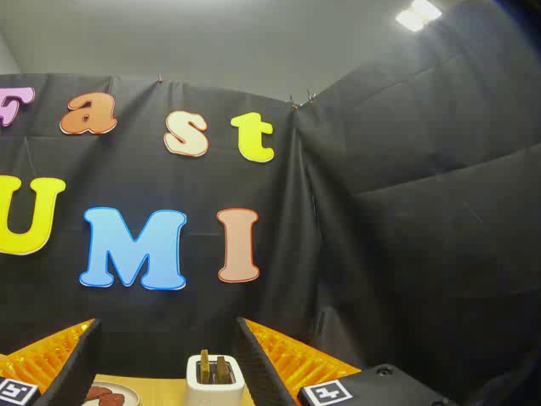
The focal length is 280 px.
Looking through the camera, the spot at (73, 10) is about 140 centimetres away.
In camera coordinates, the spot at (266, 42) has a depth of 226 centimetres.
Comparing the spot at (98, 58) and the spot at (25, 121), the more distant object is the spot at (98, 58).
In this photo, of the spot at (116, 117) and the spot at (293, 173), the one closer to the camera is the spot at (116, 117).
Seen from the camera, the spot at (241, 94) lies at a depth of 129 centimetres.
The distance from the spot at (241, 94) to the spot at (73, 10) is 203 centimetres.
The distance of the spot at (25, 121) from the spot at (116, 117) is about 41 centimetres.
